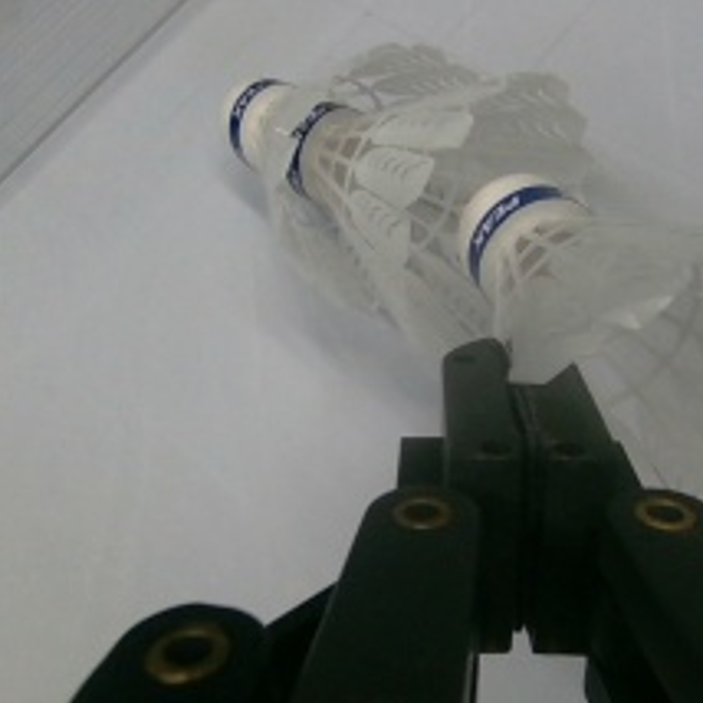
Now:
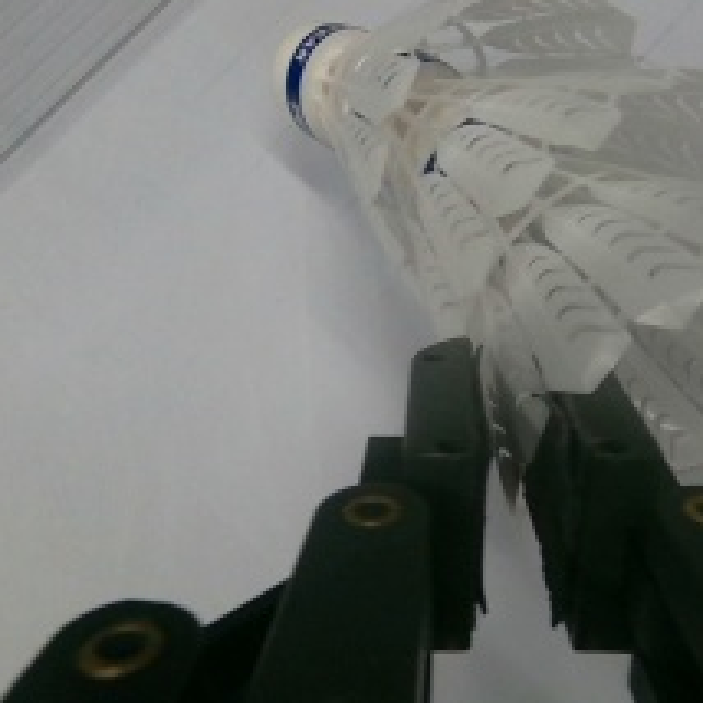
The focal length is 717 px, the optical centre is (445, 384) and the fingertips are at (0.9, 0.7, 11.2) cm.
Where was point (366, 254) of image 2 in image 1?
[297, 260]
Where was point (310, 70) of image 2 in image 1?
[248, 118]
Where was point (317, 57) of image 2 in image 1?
[251, 110]
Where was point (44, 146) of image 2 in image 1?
[34, 170]
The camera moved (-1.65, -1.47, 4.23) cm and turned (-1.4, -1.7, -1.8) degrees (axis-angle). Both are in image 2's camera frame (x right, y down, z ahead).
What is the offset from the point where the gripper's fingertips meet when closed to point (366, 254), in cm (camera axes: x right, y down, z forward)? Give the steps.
Same point in image 1: (297, 260)
Lens distortion: small
Corrected for the turn = (297, 260) rotated by (1.4, 1.7, 1.8) degrees = (323, 238)
Disparity in x = 323 − 366 = -43 px
Pixels from centre = 323 − 445 = -122 px
Depth = (focal length × move right − pixels from centre × move ahead) / disparity = (717 × (-1.65) − (-122) × 4.23) / (-43) = (-1183.05 − (-516.06)) / (-43) = -666.99 / (-43) = 15.5 cm
Right of the camera = (x − centre x) × depth / focal length = (366 − 445) × 15.5 / 717 = -1.7 cm
Down from the camera = (y − centre y) × depth / focal length = (254 − 384) × 15.5 / 717 = -2.8 cm
Offset = (right, down, depth) − fingertips = (-1.7, -2.8, 15.5) − (0.9, 0.7, 11.2) = (-2.6, -3.5, 4.3) cm
Between the fingers? no
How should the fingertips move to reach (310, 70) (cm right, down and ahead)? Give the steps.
Same point in image 1: (248, 118)
Lens distortion: small
Corrected for the turn = (248, 118) rotated by (1.4, 1.7, 1.8) degrees = (278, 94)
Disparity in x = 278 − 310 = -32 px
Pixels from centre = 278 − 445 = -167 px
Depth = (focal length × move right − pixels from centre × move ahead) / disparity = (717 × (-1.65) − (-167) × 4.23) / (-32) = (-1183.05 − (-706.41)) / (-32) = -476.64 / (-32) = 14.9 cm
Right of the camera = (x − centre x) × depth / focal length = (310 − 445) × 14.9 / 717 = -2.8 cm
Down from the camera = (y − centre y) × depth / focal length = (70 − 384) × 14.9 / 717 = -6.5 cm
Offset = (right, down, depth) − fingertips = (-2.8, -6.5, 14.9) − (0.9, 0.7, 11.2) = (-3.7, -7.2, 3.7) cm
Between the fingers? no
